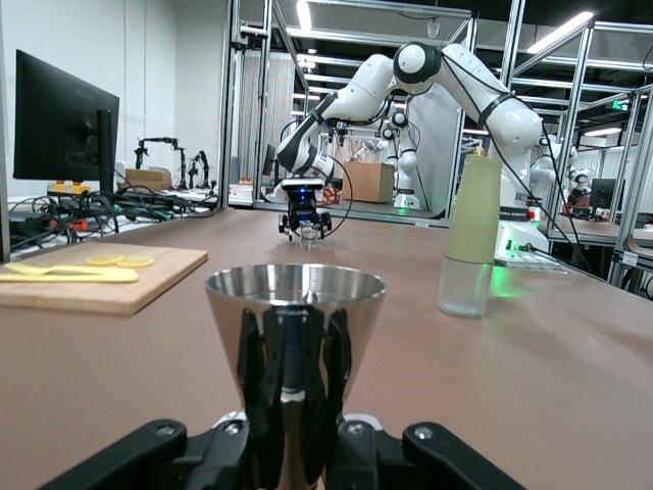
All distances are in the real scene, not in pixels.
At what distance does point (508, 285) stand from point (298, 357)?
81.9 cm

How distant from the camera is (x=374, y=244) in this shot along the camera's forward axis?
1193 mm

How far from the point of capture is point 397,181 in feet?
10.30

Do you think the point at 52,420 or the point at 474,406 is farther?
the point at 474,406

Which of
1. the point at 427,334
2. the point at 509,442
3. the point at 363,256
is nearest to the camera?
the point at 509,442

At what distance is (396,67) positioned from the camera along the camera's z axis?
105.8cm

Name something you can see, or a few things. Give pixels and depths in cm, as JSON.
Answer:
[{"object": "jigger", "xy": [297, 306], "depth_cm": 8.9}]

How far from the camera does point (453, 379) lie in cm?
39.0

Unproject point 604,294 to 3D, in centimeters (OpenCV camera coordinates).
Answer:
(56.9, 9.4, 81.2)

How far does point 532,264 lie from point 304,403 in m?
1.07

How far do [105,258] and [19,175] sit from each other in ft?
1.99

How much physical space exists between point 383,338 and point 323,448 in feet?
1.24

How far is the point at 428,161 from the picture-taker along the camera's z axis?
317.4 cm

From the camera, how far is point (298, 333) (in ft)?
0.29

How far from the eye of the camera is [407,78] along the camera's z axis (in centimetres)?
105.2

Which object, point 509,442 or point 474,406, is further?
point 474,406

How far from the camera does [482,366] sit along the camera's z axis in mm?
425

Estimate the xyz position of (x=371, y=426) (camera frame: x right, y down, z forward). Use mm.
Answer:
(12, 50, 112)
